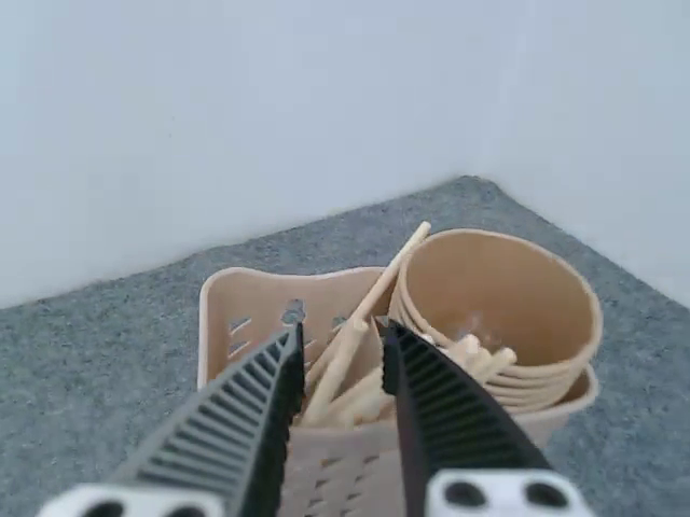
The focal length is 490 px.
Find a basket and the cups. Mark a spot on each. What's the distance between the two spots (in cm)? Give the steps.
Basket: pixel (220, 296), depth ~ 19.8 cm
Cups: pixel (501, 296), depth ~ 22.4 cm
Offset across the image ~ 12.3 cm
Depth offset = 22.4 - 19.8 = 2.6 cm
Distance = sqrt(offset across the image**2 + depth offset**2) = sqrt(12.3**2 + 2.6**2) = 12.6 cm
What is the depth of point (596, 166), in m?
0.555
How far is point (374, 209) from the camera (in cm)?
57.8
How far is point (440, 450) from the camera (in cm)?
8.5
